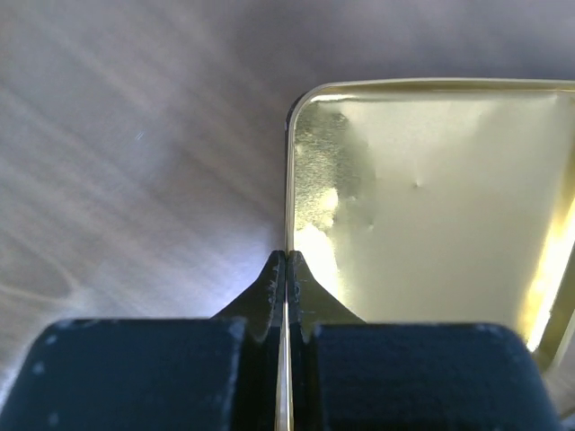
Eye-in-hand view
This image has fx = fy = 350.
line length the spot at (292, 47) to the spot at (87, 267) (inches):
5.3
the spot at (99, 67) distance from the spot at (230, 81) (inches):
2.0
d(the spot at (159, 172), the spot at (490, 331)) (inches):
5.7
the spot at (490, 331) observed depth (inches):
1.3
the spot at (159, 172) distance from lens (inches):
6.0
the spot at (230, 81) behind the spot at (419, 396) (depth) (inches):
4.5
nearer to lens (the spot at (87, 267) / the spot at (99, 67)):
spot at (99, 67)
